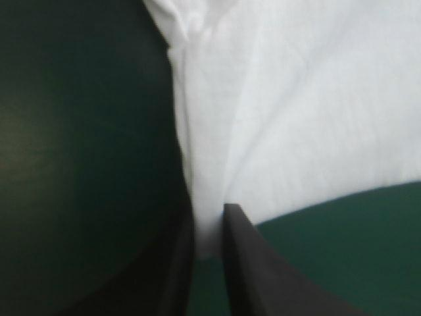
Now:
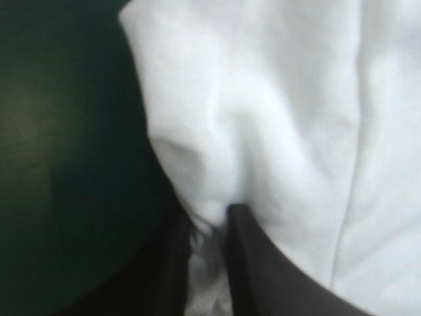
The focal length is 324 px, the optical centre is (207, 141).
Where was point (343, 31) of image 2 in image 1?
out of view
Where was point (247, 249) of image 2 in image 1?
on the gripper
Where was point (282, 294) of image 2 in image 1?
on the gripper
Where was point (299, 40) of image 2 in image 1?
out of view
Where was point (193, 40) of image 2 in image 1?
out of view
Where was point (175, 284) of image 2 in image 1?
on the gripper
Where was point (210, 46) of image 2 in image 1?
out of view
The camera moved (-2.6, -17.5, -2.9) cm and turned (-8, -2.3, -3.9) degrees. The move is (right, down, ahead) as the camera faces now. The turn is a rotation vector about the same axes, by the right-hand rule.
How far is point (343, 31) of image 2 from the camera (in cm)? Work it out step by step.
In image 1: out of view, so can't triangulate
Estimated depth ~ 11.6 cm
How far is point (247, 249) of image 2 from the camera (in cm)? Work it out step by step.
In image 1: it moves with the camera, so can't triangulate
Estimated depth ~ 8.5 cm
